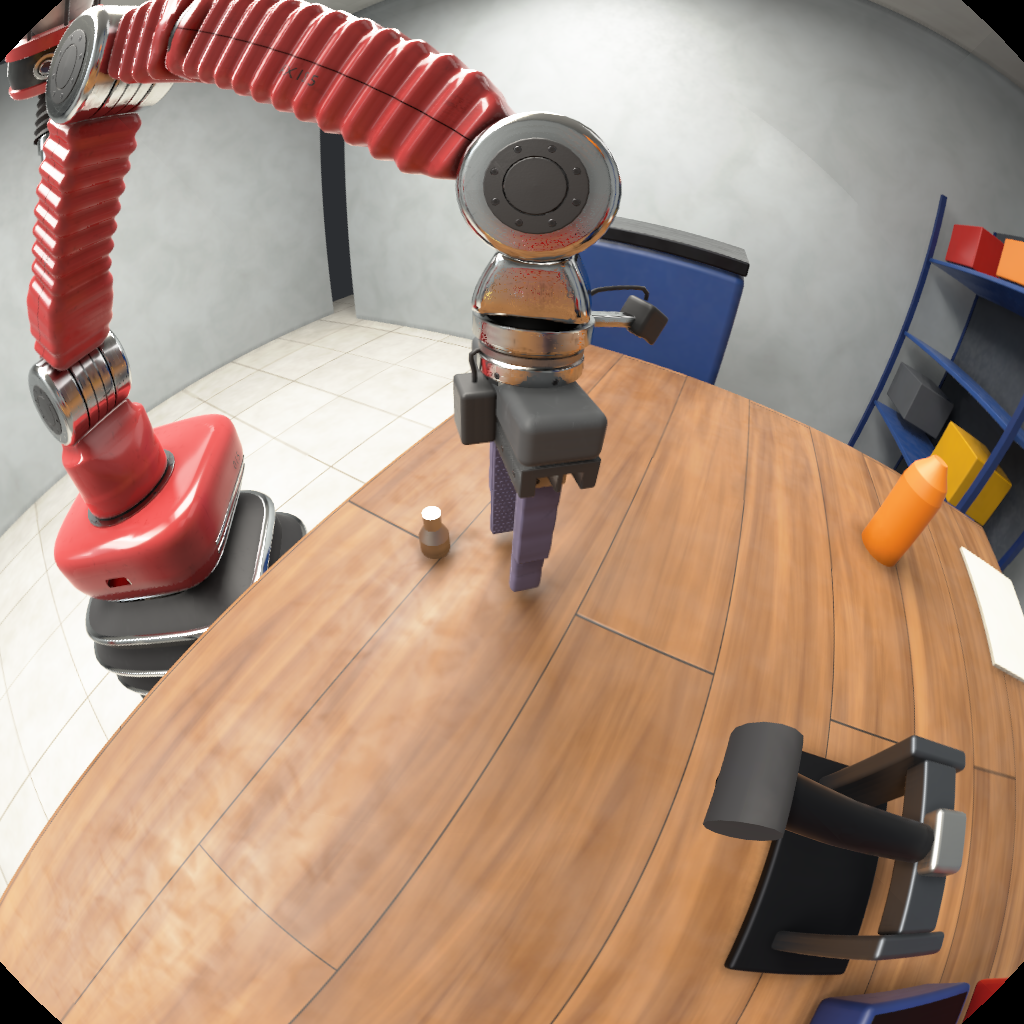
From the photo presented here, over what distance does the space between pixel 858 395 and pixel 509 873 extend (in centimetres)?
271.6

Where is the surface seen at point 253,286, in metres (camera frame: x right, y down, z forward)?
(-2.138, -1.865, 2.569)

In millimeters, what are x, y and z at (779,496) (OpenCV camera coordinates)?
(353, -20, 463)

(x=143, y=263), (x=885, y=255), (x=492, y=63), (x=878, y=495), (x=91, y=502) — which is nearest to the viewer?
(x=91, y=502)

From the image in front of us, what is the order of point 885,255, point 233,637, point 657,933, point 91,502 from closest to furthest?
point 657,933 < point 233,637 < point 91,502 < point 885,255

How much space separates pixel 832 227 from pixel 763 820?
8.294 feet

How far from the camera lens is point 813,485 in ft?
1.603

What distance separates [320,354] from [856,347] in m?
3.569

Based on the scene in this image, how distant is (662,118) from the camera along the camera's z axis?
135.9 cm

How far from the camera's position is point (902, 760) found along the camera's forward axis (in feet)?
0.439

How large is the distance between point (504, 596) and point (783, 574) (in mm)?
298

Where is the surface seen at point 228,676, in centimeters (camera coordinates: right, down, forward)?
(-23.2, 13.4, 26.1)

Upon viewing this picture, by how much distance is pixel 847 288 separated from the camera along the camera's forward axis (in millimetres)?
1442

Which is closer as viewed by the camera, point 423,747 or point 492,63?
point 423,747

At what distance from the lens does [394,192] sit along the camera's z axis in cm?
234.4

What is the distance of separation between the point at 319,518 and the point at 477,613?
142.6cm

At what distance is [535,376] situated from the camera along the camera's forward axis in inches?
8.26

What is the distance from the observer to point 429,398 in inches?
88.30

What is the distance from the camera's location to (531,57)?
1.337 m

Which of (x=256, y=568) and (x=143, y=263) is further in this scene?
(x=143, y=263)

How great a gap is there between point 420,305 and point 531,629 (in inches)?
126.86

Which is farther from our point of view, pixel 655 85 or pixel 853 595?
pixel 655 85

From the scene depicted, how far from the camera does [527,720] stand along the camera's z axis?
0.873ft
